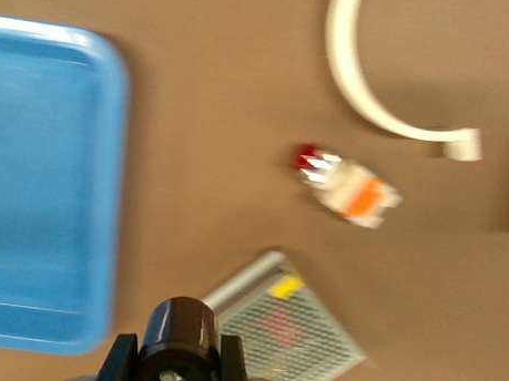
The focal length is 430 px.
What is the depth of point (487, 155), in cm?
34.2
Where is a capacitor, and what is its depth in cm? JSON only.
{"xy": [180, 330], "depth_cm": 14.9}
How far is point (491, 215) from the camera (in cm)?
35.9
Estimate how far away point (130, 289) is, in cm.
38.2
